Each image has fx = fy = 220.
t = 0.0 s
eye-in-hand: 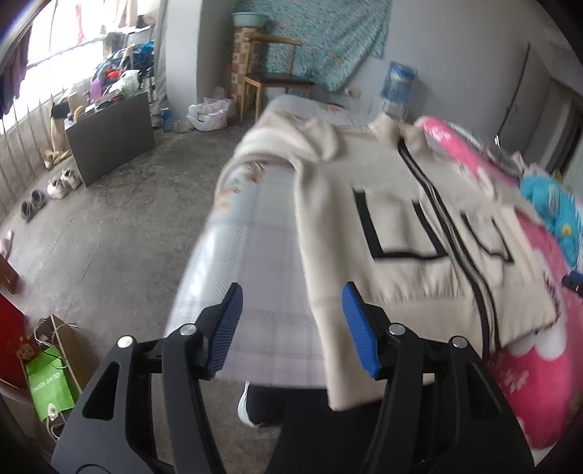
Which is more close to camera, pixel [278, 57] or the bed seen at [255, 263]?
The bed seen at [255, 263]
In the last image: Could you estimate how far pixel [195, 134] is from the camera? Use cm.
137.4 cm
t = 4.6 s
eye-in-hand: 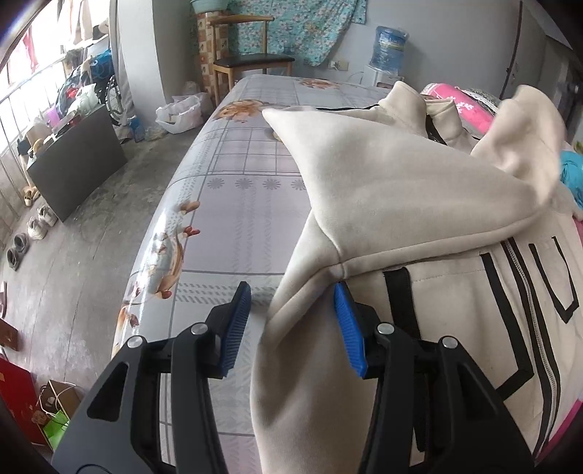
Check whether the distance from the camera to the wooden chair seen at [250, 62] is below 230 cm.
Yep
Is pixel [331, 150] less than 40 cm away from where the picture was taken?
Yep
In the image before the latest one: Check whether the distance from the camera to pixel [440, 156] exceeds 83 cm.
Nope
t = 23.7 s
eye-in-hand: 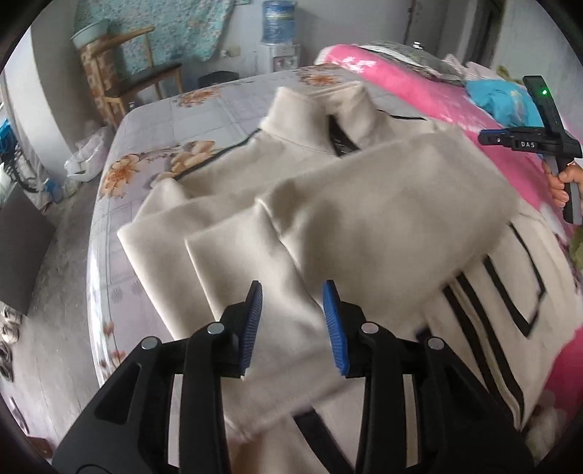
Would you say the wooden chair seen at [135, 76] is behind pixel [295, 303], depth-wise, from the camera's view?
Yep
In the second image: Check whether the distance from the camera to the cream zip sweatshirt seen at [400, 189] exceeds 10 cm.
Yep
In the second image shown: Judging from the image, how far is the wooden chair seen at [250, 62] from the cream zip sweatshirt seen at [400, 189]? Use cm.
121.4 cm
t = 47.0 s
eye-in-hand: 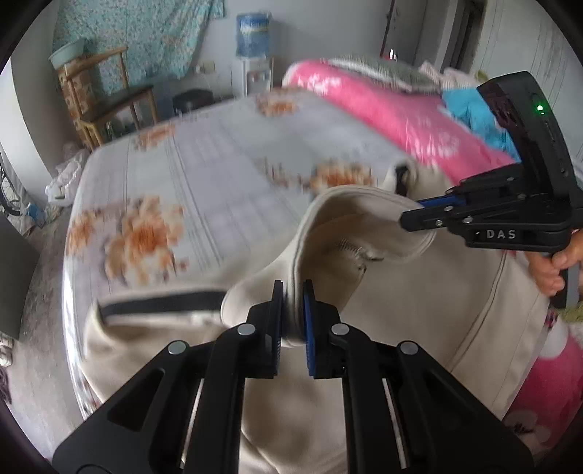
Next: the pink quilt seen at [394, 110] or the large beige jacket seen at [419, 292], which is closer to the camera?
The large beige jacket
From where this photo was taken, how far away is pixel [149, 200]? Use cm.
26.2 cm
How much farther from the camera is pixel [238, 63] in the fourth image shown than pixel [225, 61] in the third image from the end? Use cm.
33.8 cm
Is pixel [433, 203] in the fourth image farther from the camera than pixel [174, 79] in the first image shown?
Nope
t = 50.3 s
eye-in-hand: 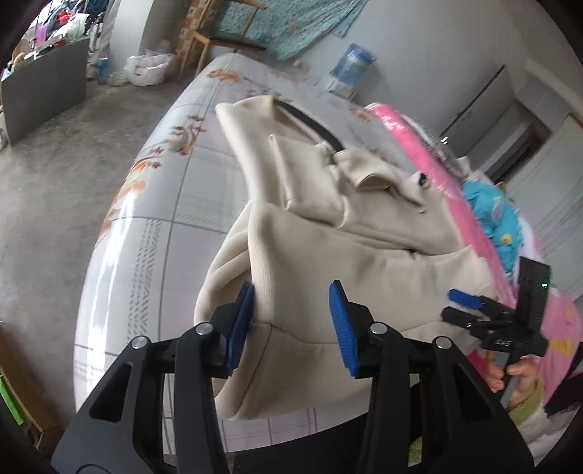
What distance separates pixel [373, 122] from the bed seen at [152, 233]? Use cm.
71.4 cm
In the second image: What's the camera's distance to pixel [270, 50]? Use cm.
132.7 cm
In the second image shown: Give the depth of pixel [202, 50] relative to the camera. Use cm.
111.4 cm
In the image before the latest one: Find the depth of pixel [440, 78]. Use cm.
66.6 cm
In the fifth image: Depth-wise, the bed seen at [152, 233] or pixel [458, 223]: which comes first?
The bed seen at [152, 233]
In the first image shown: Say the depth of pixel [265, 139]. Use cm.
37.2 cm
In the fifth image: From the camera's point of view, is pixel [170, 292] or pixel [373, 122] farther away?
Pixel [373, 122]
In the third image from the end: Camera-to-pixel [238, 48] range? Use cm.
127.7 cm
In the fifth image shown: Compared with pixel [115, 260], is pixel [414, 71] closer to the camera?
Nope
